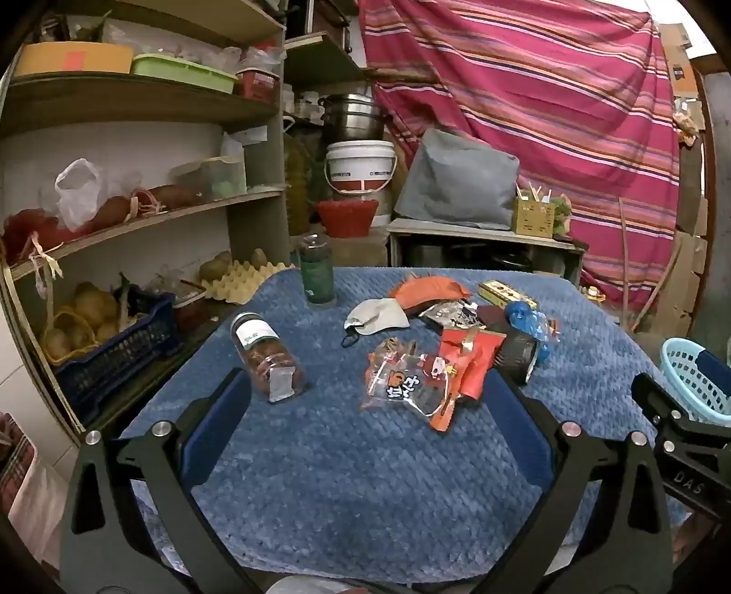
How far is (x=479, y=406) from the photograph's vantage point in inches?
10.55

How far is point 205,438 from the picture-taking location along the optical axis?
6.7cm

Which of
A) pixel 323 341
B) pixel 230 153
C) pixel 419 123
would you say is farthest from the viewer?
pixel 419 123

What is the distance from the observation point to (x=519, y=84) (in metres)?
0.88

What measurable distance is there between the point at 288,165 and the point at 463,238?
73.6 centimetres

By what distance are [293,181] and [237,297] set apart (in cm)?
52.6

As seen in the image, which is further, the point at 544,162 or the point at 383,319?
the point at 544,162

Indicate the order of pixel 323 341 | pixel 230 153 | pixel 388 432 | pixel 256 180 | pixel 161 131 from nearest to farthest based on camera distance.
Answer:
1. pixel 388 432
2. pixel 323 341
3. pixel 161 131
4. pixel 230 153
5. pixel 256 180

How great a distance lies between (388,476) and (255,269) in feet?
2.78

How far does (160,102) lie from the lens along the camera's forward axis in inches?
16.37

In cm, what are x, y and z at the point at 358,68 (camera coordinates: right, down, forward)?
(-3.2, -101.9, 96.0)

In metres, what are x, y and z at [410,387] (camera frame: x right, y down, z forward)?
(0.044, 0.089, 0.267)

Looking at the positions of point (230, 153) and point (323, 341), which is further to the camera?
point (230, 153)

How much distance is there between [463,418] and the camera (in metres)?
0.26

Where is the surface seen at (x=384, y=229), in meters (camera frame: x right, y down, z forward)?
(0.073, -0.259, 1.068)

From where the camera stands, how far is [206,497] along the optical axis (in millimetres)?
165

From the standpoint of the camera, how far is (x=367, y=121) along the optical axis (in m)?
1.01

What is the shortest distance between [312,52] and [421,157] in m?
0.60

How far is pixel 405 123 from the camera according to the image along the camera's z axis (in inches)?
45.47

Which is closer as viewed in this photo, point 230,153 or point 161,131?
point 161,131

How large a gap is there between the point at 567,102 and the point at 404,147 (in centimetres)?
87.4

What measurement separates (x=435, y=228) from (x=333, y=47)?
2.568ft

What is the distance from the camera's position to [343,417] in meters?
0.27
